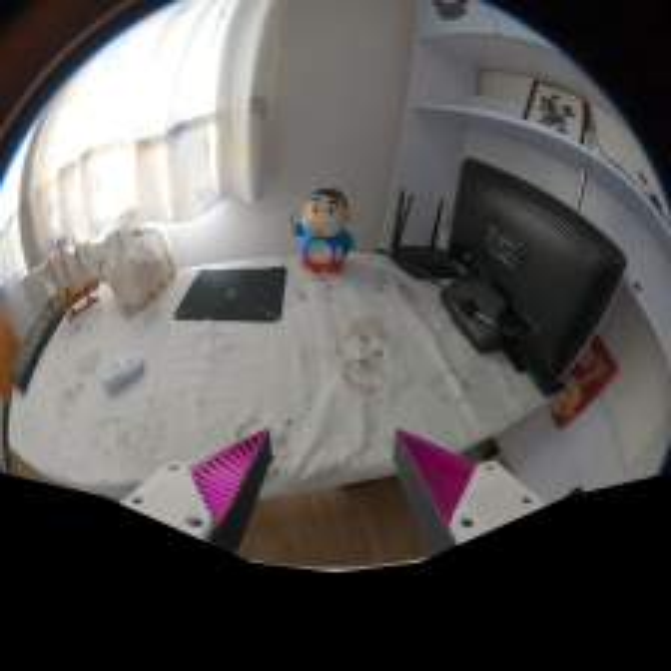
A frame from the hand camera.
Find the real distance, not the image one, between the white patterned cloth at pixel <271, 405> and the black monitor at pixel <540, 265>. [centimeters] approximately 56.3 cm
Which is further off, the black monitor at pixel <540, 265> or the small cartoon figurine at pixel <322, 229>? the small cartoon figurine
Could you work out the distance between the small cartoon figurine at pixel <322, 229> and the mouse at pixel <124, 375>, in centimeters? approximately 52.3 cm
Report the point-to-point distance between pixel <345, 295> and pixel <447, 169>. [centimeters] approximately 72.9 cm
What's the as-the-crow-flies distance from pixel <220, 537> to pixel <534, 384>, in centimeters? approximately 69.5 cm
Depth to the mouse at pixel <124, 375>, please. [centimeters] approximately 35.6 cm
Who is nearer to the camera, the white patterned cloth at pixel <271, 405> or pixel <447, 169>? the white patterned cloth at pixel <271, 405>
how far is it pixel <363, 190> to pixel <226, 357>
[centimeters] approximately 76.2 cm
